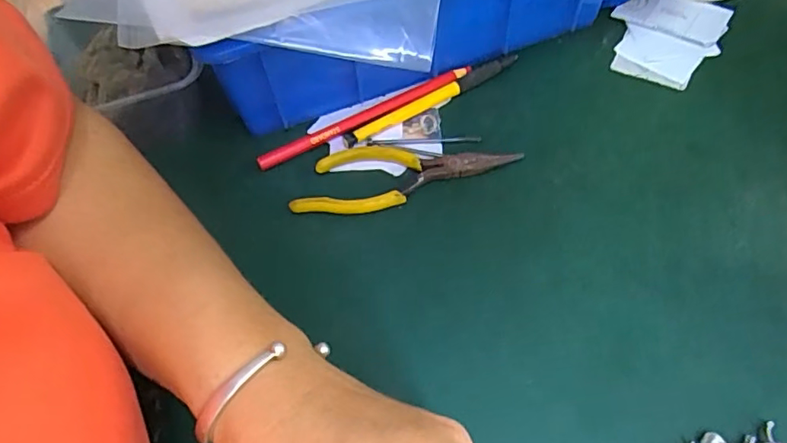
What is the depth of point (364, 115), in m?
0.366
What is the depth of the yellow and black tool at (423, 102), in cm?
37.7
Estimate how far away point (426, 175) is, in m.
0.338
